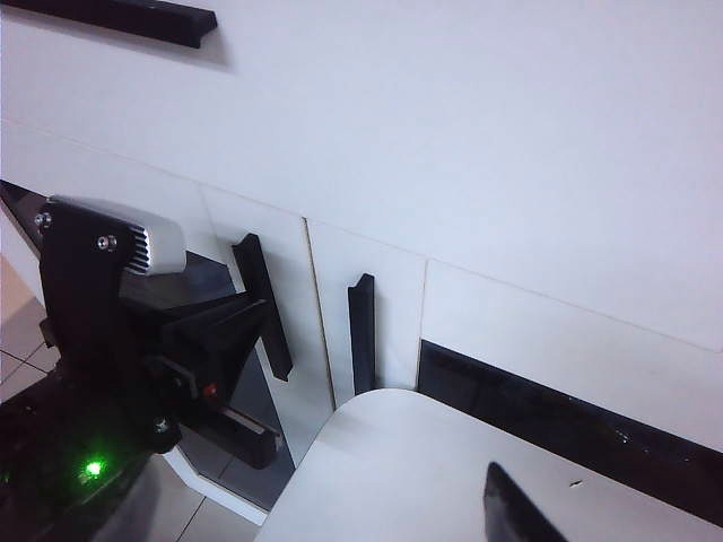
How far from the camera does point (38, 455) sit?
0.207m

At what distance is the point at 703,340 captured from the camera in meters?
0.209

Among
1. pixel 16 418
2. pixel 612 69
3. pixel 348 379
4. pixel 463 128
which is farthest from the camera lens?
pixel 348 379

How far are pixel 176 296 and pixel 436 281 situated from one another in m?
0.246

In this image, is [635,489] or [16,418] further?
[635,489]

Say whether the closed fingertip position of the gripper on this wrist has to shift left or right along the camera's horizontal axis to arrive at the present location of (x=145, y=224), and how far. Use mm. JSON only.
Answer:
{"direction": "left", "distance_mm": 85}

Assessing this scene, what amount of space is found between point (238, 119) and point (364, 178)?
0.067 meters

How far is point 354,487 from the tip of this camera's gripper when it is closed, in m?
0.211

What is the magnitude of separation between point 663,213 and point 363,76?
11.9 centimetres

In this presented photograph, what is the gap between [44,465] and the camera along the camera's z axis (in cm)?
20.7

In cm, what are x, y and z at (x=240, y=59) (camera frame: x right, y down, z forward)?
(-5.4, -8.9, 21.7)

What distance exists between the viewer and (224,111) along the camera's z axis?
244 millimetres

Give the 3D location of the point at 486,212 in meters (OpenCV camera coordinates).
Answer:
(0.049, -0.024, 0.214)

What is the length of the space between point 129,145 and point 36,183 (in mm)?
145

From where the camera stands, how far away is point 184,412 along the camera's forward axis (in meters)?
0.256

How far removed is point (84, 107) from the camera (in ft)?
0.961

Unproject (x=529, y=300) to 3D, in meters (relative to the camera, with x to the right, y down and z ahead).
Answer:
(0.075, 0.015, 0.239)

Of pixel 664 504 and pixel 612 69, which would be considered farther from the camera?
pixel 664 504

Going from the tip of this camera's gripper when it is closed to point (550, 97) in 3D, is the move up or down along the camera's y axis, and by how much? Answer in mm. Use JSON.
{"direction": "up", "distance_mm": 93}

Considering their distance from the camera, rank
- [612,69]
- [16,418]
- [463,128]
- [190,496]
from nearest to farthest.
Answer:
[612,69] < [463,128] < [16,418] < [190,496]

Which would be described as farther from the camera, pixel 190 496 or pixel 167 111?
pixel 190 496

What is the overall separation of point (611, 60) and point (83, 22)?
0.214m

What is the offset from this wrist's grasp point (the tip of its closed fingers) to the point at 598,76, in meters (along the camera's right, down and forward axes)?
(0.079, -0.096, 0.061)

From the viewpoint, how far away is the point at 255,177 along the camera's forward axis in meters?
0.268

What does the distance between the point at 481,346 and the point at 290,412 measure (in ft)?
0.874

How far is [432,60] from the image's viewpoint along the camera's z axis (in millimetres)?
178

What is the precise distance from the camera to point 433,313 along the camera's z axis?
0.922 feet
